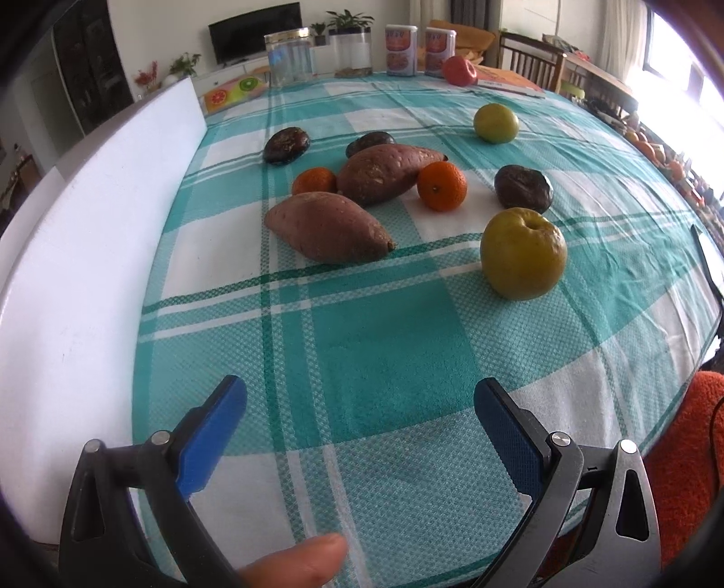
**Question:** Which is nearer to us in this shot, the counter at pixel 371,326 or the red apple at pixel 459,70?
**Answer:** The counter

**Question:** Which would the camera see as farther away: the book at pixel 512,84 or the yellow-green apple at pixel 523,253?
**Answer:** The book

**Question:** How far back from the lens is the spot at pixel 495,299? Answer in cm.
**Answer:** 14.1 cm

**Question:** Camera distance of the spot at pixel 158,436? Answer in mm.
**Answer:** 63 mm

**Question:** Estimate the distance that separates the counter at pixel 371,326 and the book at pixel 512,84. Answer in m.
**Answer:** 0.627 m

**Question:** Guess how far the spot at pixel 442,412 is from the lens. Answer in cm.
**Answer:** 11.3 cm

